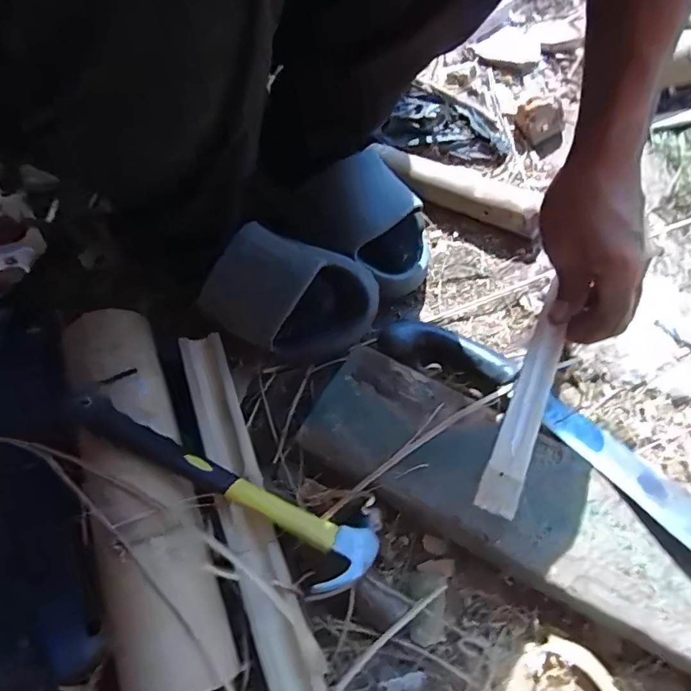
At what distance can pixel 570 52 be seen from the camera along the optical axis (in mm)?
682

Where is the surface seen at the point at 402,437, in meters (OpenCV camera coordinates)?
(0.050, 0.080, 0.416)

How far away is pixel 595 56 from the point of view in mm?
314

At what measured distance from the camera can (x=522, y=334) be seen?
0.515 metres

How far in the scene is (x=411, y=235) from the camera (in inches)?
20.80

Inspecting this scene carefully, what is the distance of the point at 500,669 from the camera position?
14.85 inches

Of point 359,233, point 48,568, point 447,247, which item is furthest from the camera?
point 447,247

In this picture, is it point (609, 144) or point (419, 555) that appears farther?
point (419, 555)

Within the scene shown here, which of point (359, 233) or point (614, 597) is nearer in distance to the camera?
point (614, 597)

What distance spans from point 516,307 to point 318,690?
403mm

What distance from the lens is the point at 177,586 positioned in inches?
13.67

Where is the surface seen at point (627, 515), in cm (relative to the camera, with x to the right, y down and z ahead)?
(23.0, 13.9, 38.4)

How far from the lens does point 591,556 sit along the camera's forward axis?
1.209 feet

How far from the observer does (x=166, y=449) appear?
388 millimetres

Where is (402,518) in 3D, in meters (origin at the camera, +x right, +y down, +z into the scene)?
(0.053, 0.159, 0.440)

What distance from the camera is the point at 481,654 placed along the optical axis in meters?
0.368

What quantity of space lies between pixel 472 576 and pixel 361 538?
103 millimetres

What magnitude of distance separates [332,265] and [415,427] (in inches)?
6.91

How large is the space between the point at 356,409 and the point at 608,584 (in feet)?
0.789

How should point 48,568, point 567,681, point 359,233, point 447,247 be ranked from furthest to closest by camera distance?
1. point 447,247
2. point 359,233
3. point 48,568
4. point 567,681

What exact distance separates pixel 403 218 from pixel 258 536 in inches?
13.69

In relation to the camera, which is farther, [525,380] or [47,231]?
[47,231]

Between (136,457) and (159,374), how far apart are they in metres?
0.098
